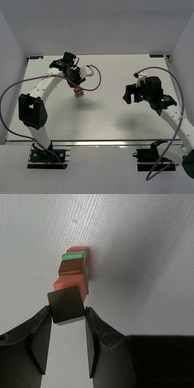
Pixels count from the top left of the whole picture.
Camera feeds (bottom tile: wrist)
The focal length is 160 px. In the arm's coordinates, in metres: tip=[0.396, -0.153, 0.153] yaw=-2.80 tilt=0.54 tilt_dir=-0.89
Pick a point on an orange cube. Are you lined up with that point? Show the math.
Orange cube: pixel (68, 282)
Going straight down, the gripper lands at: (68, 310)
Offset right in the image ≈ -0.007 m
Offset up in the image ≈ 0.018 m
Image right, in the arm's axes = (cos(yaw), sin(yaw)) = (cos(-2.80), sin(-2.80)) = (-0.942, -0.335)
Image up, in the arm's axes = (-sin(yaw), cos(yaw)) = (0.335, -0.942)
Move = offset right × image right + offset up × image up = -0.007 × (-0.942, -0.335) + 0.018 × (0.335, -0.942) = (0.013, -0.015) m
New position = tip + move = (0.396, -0.153) + (0.013, -0.015) = (0.409, -0.168) m
Distance to move = √(0.013² + (-0.015)²) = 0.01985 m
Lined up (within 0.02 m)? 0.01985 < 0.02, so yes
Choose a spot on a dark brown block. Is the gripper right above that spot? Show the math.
Dark brown block: pixel (66, 304)
Going straight down, the gripper lands at: (68, 310)
Offset right in the image ≈ -0.001 m
Offset up in the image ≈ 0.010 m
Image right, in the arm's axes = (cos(yaw), sin(yaw)) = (cos(-2.80), sin(-2.80)) = (-0.942, -0.335)
Image up, in the arm's axes = (-sin(yaw), cos(yaw)) = (0.335, -0.942)
Move = offset right × image right + offset up × image up = -0.001 × (-0.942, -0.335) + 0.010 × (0.335, -0.942) = (0.004, -0.009) m
New position = tip + move = (0.396, -0.153) + (0.004, -0.009) = (0.400, -0.162) m
Distance to move = √(0.004² + (-0.009)²) = 0.010 m
Lined up (within 0.02 m)? 0.010 < 0.02, so yes
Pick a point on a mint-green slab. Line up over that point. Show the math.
Mint-green slab: pixel (74, 255)
Going straight down, the gripper lands at: (68, 310)
Offset right in the image ≈ -0.012 m, ignoring height (the point only appears right of the landing spot because of the viewpoint)
Offset up in the image ≈ 0.039 m
Image right, in the arm's axes = (cos(yaw), sin(yaw)) = (cos(-2.80), sin(-2.80)) = (-0.942, -0.335)
Image up, in the arm's axes = (-sin(yaw), cos(yaw)) = (0.335, -0.942)
Move = offset right × image right + offset up × image up = -0.012 × (-0.942, -0.335) + 0.039 × (0.335, -0.942) = (0.024, -0.033) m
New position = tip + move = (0.396, -0.153) + (0.024, -0.033) = (0.420, -0.186) m
Distance to move = √(0.024² + (-0.033)²) = 0.041 m
Lined up already (within 0.02 m)? 0.041 ≥ 0.02, so no
